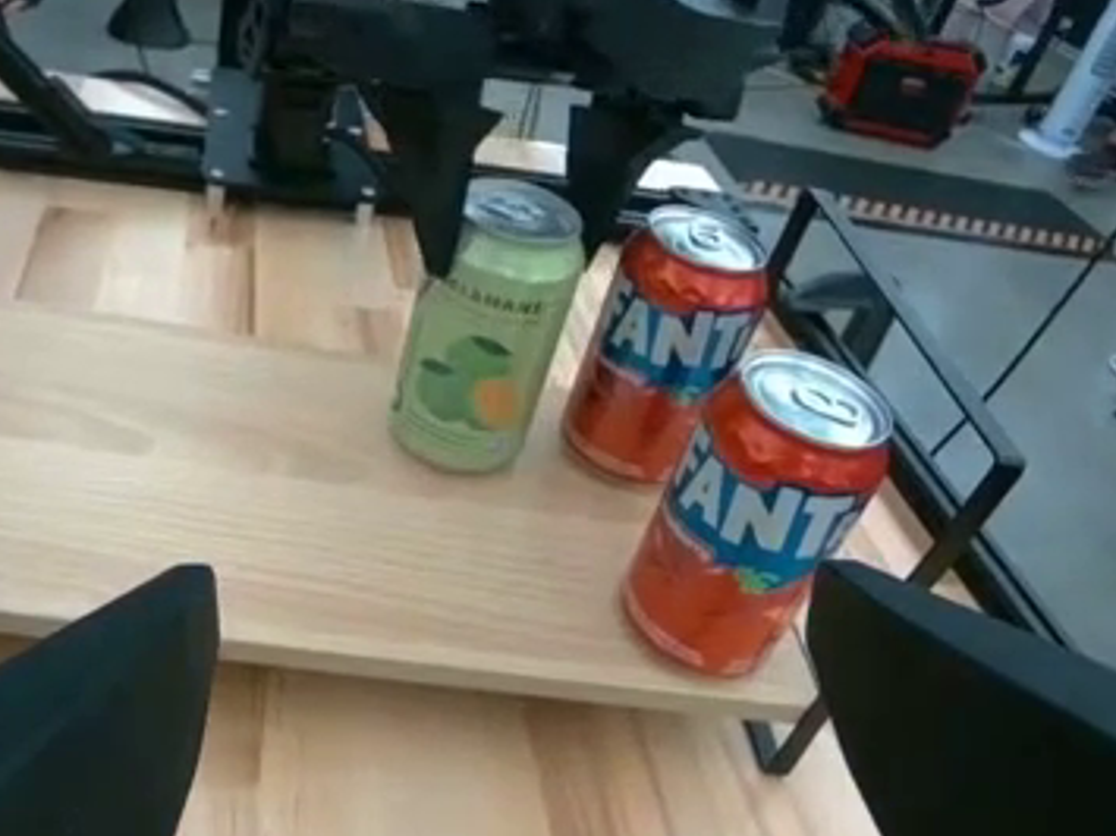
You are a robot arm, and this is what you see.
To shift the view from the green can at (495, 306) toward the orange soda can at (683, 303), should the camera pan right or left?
right
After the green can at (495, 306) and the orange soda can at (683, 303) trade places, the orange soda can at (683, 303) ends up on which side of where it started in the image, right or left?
left
